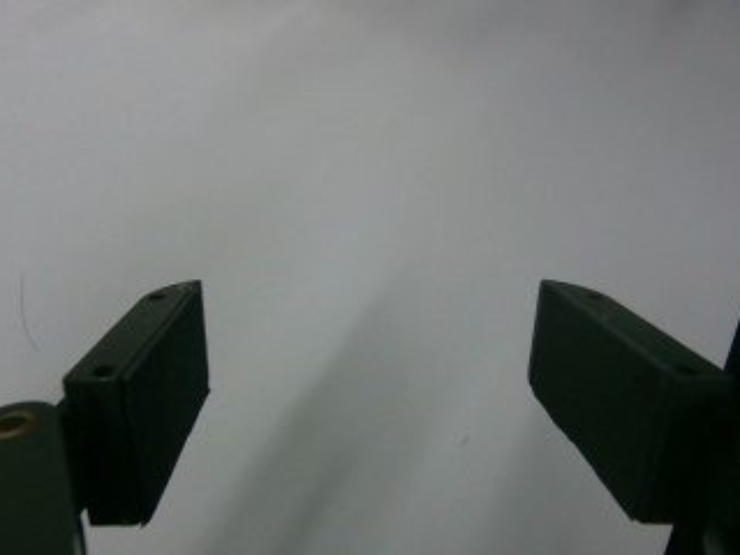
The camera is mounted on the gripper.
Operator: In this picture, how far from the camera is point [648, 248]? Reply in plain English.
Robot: I'd say 19.4 centimetres.
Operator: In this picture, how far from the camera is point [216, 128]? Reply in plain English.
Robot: I'd say 20.0 centimetres.
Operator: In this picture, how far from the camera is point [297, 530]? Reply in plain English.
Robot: I'd say 13.2 centimetres.
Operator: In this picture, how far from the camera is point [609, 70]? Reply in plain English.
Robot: I'd say 24.3 centimetres.
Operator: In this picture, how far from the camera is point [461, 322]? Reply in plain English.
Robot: I'd say 16.9 centimetres.
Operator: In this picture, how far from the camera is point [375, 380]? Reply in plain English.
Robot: I'd say 15.5 centimetres.
